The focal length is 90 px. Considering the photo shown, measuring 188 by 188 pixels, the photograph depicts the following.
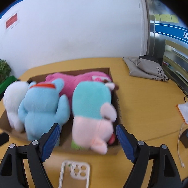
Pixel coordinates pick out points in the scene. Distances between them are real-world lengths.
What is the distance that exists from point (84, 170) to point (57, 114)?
6.85 inches

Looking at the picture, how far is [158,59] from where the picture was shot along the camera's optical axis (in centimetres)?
65.5

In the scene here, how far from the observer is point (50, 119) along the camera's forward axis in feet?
0.685

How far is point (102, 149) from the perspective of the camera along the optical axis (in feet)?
0.440

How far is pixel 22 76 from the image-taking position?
705 mm

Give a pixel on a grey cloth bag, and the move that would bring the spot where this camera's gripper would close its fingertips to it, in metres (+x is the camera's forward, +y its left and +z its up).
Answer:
(144, 69), offset (0.375, -0.336, 0.208)

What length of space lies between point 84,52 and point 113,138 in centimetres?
81.4

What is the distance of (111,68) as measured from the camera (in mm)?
608

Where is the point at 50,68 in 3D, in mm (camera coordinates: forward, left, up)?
(716, 385, 233)

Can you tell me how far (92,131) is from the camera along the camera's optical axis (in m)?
0.169

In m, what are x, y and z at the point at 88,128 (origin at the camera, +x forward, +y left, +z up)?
(0.171, 0.010, -0.069)

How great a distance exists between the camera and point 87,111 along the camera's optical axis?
7.26 inches

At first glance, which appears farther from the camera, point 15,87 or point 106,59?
point 106,59

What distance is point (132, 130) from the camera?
25.4 cm

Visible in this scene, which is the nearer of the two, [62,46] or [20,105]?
[20,105]

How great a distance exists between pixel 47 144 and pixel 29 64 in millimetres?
1131

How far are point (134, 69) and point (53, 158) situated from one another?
0.615 meters

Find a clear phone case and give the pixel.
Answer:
(75, 172)

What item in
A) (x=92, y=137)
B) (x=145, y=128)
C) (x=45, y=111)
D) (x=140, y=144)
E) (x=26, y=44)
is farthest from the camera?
(x=26, y=44)
